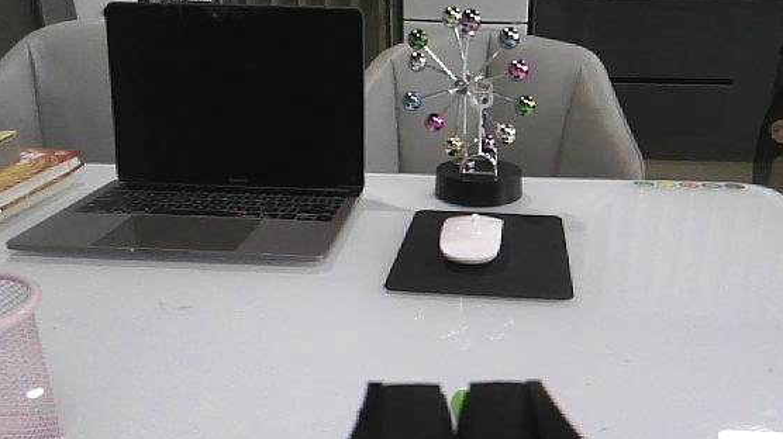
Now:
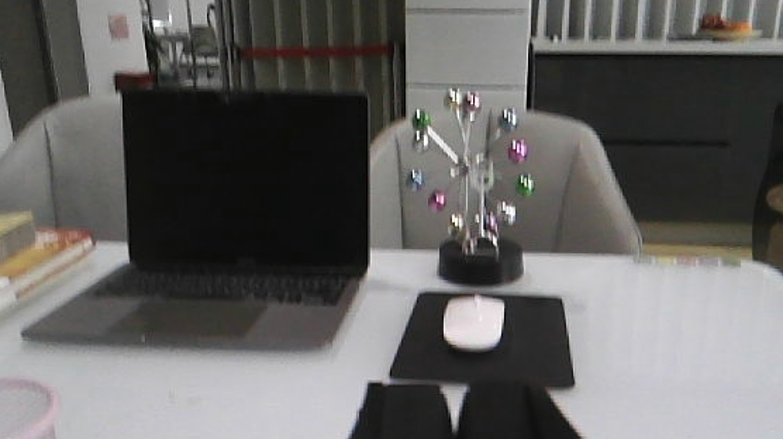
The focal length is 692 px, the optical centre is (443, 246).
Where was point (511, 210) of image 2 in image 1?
[511, 131]
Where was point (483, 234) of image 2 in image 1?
[482, 154]
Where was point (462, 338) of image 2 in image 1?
[460, 251]
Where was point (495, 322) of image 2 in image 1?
[493, 237]
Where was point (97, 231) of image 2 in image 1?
[85, 152]
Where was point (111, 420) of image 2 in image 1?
[100, 325]
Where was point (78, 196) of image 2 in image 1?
[65, 120]
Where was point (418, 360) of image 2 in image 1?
[415, 273]
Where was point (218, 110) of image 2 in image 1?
[206, 20]
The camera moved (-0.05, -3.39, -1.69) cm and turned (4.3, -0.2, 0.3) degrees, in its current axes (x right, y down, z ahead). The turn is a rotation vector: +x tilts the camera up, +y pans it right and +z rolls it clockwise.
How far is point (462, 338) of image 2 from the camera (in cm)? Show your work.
Match in image 1: (460, 251)
Lens distortion: small
With the camera's turn undone = (460, 251) rotated by (-4.3, 0.2, -0.3) degrees = (463, 303)
Parallax in y = 303 - 338 = -35 px
Pixels from centre = 303 - 246 = 57 px
Depth = (focal length · move down - pixels from centre · move ahead) / parallax = (692 · (-3.39) - 57 · (-1.69)) / (-35) = (-2345.88 - (-96.33)) / (-35) = -2249.55 / (-35) = 64.3 cm
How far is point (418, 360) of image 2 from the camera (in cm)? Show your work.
Match in image 1: (415, 273)
Lens distortion: small
With the camera's turn undone = (415, 273) rotated by (-4.3, 0.2, -0.3) degrees = (418, 325)
Parallax in y = 325 - 360 = -35 px
Pixels from centre = 325 - 246 = 79 px
Depth = (focal length · move down - pixels from centre · move ahead) / parallax = (692 · (-3.39) - 79 · (-1.69)) / (-35) = (-2345.88 - (-133.51)) / (-35) = -2212.37 / (-35) = 63.2 cm
